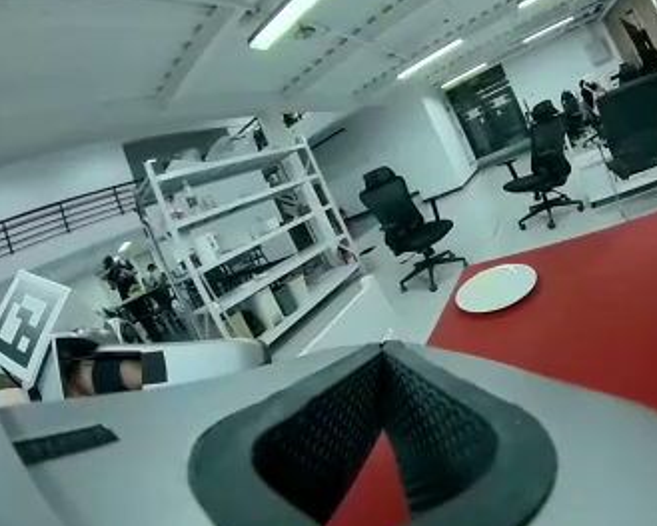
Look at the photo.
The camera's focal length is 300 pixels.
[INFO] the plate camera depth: 0.49 m
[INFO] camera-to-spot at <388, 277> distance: 3.23 m
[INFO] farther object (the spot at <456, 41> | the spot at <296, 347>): the spot at <456, 41>
